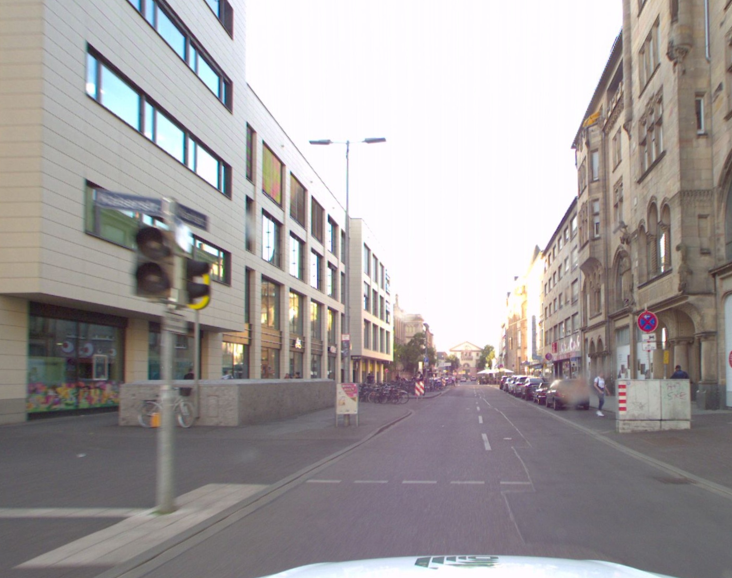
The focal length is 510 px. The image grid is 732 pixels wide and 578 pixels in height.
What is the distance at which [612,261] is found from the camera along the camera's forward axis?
3207cm

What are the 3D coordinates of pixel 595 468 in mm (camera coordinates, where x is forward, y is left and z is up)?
(8125, -4046, -3092)

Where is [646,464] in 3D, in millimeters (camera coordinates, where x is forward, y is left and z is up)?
(8514, -5262, -3203)

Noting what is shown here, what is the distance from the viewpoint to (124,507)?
257 inches

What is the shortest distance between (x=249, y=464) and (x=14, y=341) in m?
11.1

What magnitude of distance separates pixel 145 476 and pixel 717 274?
19140 millimetres

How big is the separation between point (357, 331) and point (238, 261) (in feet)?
100

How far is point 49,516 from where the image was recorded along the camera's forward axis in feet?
20.5

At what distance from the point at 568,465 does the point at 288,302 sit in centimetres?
3201

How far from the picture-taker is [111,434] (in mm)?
14997

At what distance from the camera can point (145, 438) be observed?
46.9 feet

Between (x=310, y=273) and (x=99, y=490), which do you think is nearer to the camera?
(x=99, y=490)

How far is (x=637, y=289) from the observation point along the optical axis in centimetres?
2320

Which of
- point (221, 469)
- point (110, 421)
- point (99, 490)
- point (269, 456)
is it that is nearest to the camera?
point (99, 490)

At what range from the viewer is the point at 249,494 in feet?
22.7

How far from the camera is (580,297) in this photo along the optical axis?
41.2m

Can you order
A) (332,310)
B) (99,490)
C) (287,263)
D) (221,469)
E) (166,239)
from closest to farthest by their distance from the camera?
1. (166,239)
2. (99,490)
3. (221,469)
4. (287,263)
5. (332,310)

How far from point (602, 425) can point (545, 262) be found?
49611 millimetres

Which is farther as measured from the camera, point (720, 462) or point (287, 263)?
point (287, 263)

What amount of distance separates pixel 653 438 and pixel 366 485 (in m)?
8.92

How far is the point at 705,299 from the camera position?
57.8 feet

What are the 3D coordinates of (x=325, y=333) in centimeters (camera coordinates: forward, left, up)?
(4829, 335, -424)

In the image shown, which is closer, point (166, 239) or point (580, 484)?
point (166, 239)
